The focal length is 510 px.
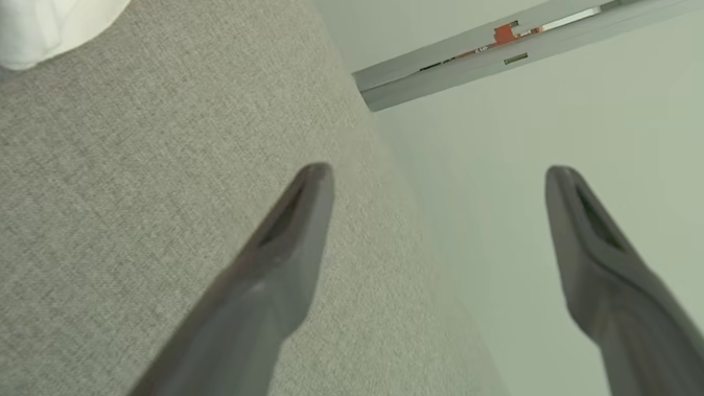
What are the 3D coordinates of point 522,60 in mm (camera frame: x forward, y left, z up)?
(692, -244, 198)

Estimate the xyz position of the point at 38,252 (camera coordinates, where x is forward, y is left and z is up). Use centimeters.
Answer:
(16.8, 9.5, -1.6)

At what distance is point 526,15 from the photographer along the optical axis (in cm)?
65.4

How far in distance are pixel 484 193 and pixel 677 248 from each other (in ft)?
1.135

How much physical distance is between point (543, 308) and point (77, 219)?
912mm

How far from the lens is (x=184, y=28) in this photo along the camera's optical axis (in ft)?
0.801

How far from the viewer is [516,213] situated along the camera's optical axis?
83.9 cm

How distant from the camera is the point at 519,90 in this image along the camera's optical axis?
0.717 m

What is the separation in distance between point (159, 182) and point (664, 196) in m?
0.794

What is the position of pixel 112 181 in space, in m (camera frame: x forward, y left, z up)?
(0.195, 0.085, 0.007)

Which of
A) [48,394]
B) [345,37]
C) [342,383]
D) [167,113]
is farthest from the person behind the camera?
[345,37]

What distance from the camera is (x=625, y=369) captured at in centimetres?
6.7

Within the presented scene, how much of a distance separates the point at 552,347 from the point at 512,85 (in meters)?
0.569

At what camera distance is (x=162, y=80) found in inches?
8.82

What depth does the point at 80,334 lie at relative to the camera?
17.5 cm

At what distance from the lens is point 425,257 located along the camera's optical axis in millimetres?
453

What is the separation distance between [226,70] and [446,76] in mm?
526

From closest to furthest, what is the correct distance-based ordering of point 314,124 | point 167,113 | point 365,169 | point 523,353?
1. point 167,113
2. point 314,124
3. point 365,169
4. point 523,353

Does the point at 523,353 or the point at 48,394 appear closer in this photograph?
the point at 48,394

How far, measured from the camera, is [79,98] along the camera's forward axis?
0.190m

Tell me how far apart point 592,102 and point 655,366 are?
2.398ft

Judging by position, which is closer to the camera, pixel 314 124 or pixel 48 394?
pixel 48 394

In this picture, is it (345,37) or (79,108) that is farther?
(345,37)
